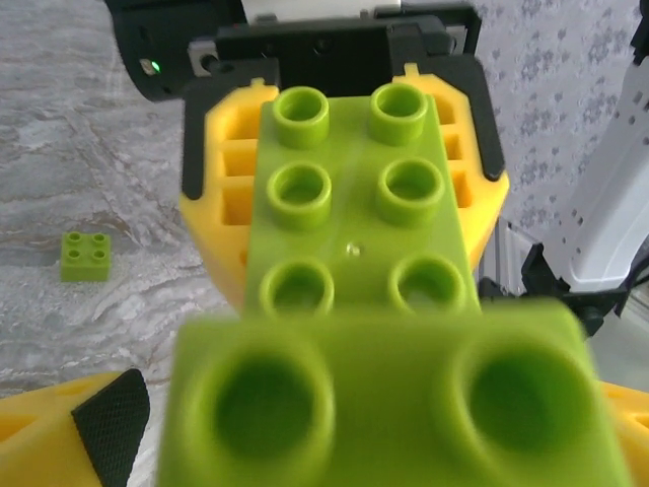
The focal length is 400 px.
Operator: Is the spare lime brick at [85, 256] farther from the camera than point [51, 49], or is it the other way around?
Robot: point [51, 49]
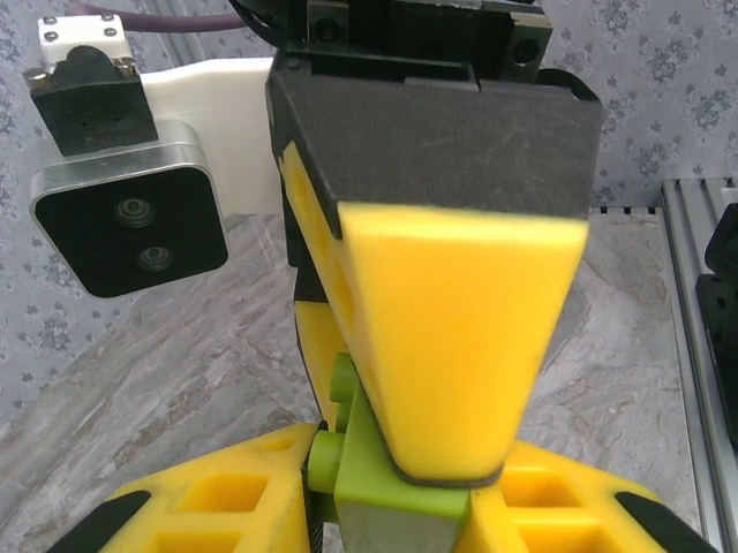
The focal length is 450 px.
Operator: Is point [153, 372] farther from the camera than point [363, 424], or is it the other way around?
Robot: point [153, 372]
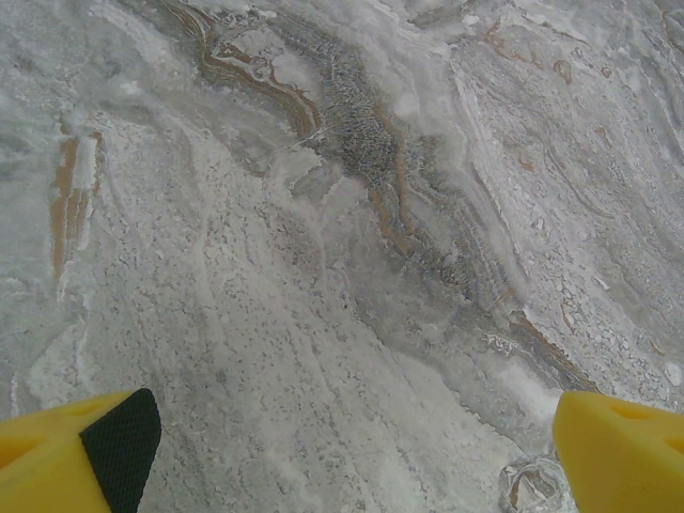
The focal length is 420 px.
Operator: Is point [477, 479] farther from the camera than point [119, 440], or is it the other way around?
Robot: point [477, 479]
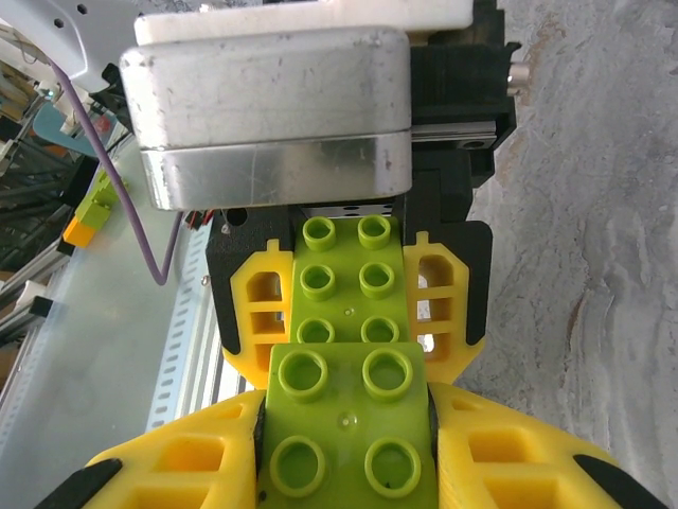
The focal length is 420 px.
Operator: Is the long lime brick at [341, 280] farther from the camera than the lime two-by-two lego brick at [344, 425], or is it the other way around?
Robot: long lime brick
